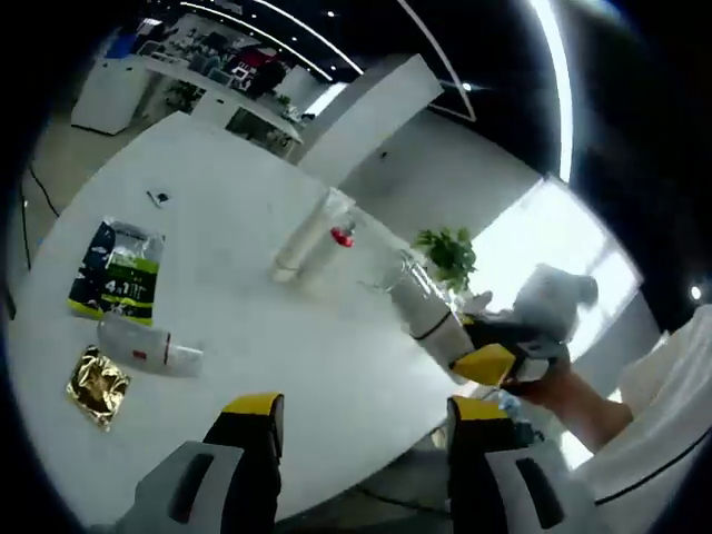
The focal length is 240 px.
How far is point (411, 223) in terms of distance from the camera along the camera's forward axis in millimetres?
2871

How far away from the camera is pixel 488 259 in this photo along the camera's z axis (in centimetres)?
232.5

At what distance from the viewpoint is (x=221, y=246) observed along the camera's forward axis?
33.2 centimetres

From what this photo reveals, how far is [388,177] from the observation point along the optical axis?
3.090m

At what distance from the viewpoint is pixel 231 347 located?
0.794ft

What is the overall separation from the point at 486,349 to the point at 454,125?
368.4cm

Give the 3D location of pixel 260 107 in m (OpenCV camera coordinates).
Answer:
(-1.290, -2.232, 1.991)

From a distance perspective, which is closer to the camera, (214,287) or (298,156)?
(214,287)

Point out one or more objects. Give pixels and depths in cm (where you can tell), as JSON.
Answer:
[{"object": "red cap", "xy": [337, 236], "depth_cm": 37.1}, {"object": "tall white tube", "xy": [305, 235], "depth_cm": 33.4}, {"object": "white round counter", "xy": [245, 334], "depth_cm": 27.1}, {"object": "crinkled gold foil sachet", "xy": [96, 385]}, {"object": "green leafy plant", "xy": [447, 251], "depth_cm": 112.0}]

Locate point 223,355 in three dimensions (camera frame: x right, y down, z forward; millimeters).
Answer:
(-165, 74, 226)

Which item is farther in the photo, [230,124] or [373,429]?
[230,124]

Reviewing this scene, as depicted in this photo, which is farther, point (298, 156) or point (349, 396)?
point (298, 156)

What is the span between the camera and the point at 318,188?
1018 mm

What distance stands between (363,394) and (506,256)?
8.092 feet

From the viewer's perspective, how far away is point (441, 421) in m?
0.467

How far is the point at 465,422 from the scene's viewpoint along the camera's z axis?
7.8 centimetres

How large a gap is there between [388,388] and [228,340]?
0.299m

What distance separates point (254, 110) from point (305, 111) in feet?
12.696
